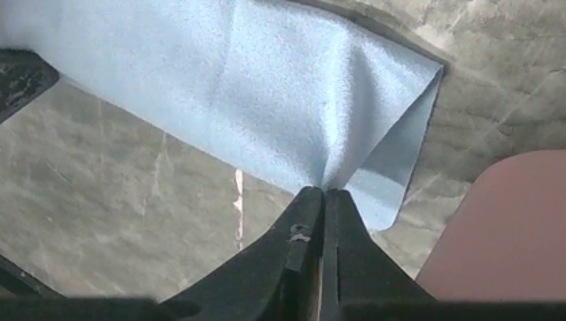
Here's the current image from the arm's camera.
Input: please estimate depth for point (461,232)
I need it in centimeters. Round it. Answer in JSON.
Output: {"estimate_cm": 11}
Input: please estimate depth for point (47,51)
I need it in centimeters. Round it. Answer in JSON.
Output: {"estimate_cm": 20}
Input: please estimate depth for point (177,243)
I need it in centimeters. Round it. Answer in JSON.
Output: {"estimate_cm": 26}
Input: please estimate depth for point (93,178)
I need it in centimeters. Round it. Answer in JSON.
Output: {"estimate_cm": 27}
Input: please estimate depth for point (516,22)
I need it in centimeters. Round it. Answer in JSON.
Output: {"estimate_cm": 12}
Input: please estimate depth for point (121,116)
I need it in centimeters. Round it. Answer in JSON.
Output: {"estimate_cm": 23}
